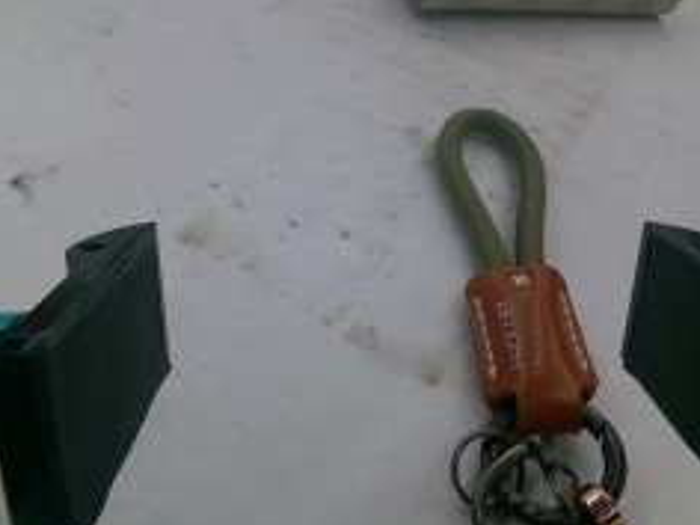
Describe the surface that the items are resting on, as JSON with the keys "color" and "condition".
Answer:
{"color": "whitish grey", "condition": "marked with brownish stains and dark specks"}
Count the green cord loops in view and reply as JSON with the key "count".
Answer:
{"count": 1}
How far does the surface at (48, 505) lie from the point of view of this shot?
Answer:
about 7.0 centimetres
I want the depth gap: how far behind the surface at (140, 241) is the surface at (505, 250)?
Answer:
about 8.2 centimetres
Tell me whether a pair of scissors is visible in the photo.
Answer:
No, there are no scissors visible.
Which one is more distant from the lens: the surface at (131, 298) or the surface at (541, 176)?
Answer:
the surface at (541, 176)
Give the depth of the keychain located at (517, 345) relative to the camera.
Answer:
about 13.9 centimetres
